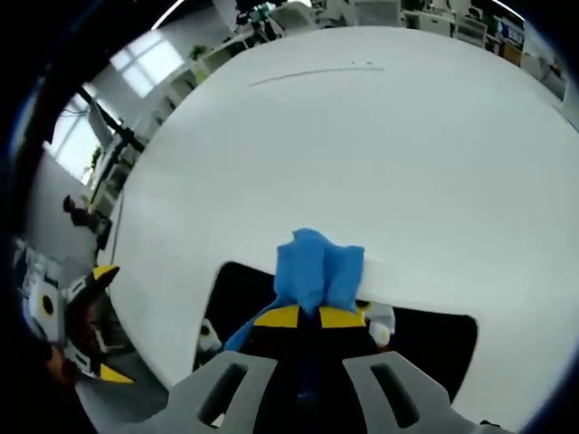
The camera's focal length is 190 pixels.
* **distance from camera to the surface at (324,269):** 4.5in
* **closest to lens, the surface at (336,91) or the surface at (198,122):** the surface at (336,91)
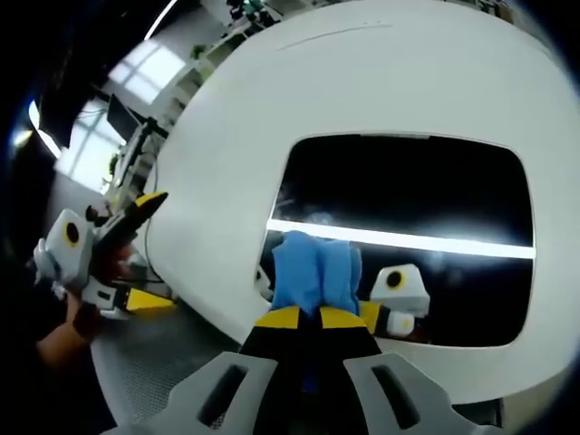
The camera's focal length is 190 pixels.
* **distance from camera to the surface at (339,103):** 7.4in
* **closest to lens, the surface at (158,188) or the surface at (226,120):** the surface at (226,120)
